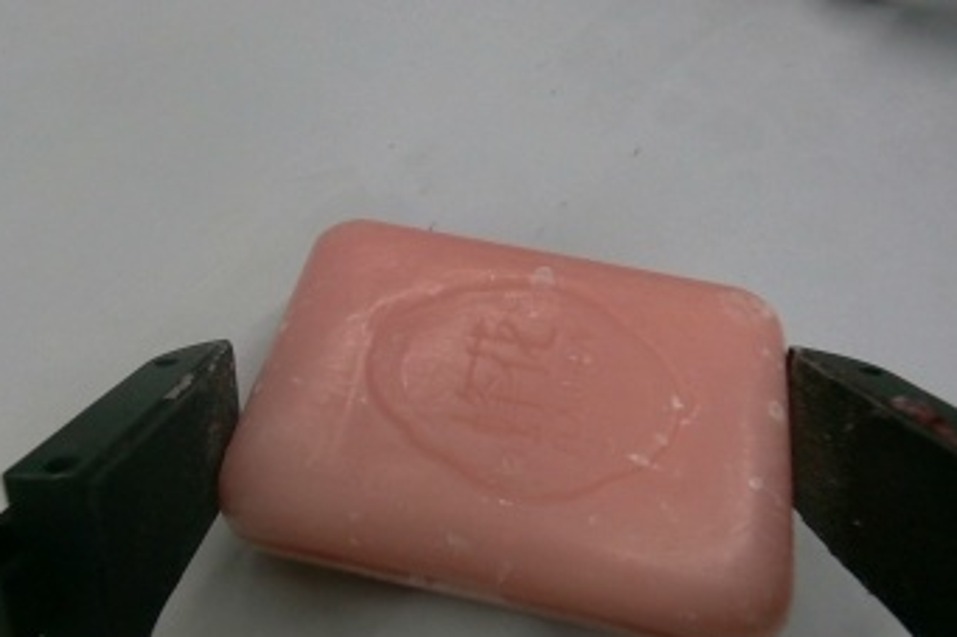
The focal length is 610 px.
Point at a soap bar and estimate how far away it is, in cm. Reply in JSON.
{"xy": [512, 444], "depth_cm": 7.5}
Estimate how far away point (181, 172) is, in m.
0.139
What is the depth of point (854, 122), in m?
0.149
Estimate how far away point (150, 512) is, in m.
0.067
